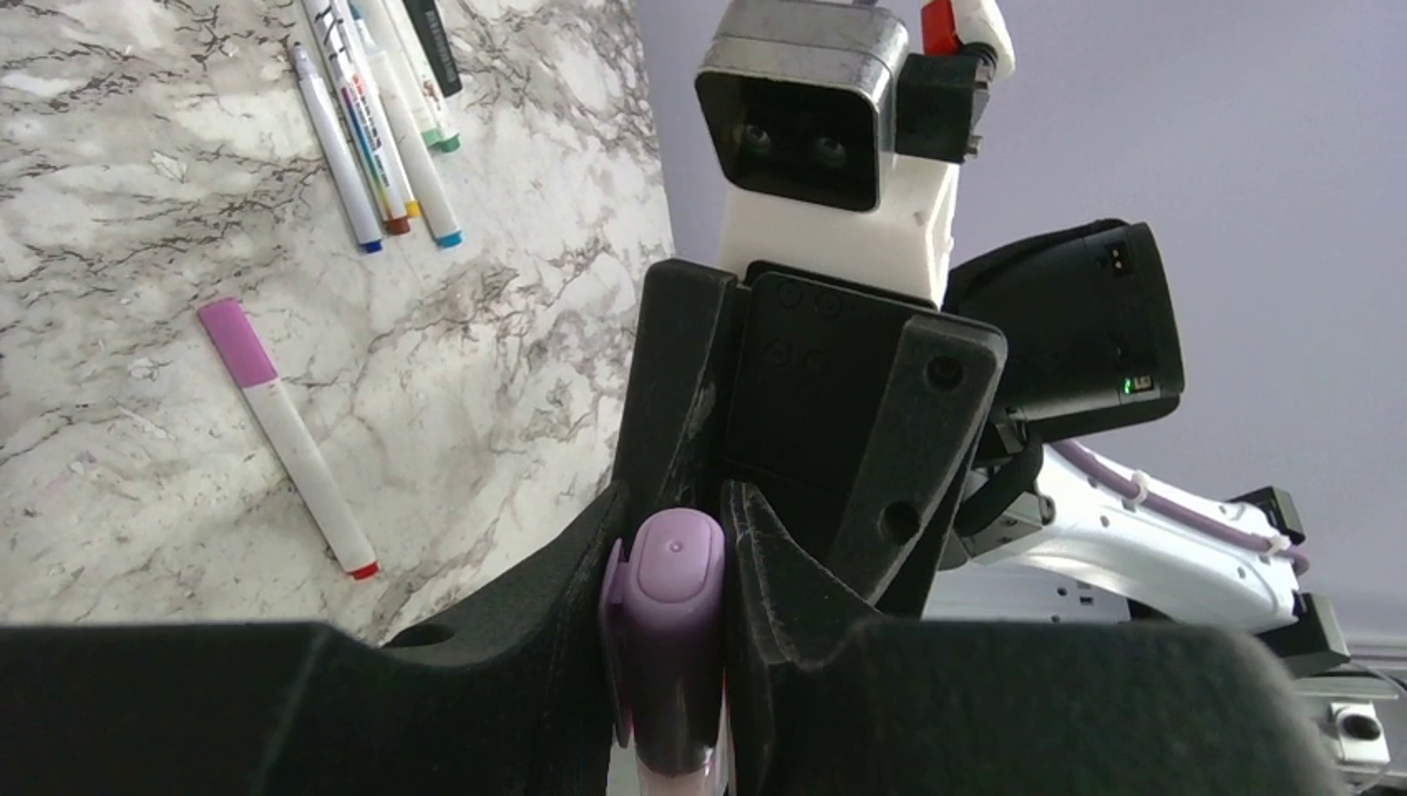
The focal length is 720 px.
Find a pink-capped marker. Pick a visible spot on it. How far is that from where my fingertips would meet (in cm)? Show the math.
Where the fingertips would meet: at (674, 496), depth ~ 14.9 cm
Pink-capped marker: at (221, 315), depth ~ 24.3 cm
Forward = object depth - fingertip depth = 24.3 - 14.9 = 9.4 cm
Right of the fingertips ~ -16.0 cm
Down from the fingertips ~ -5.0 cm
Straight-line distance = sqrt(forward**2 + right**2 + down**2) = sqrt(9.4**2 + (-16.0)**2 + (-5.0)**2) = 19.2 cm
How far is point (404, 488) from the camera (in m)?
0.333
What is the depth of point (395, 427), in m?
0.329
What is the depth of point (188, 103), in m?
0.242
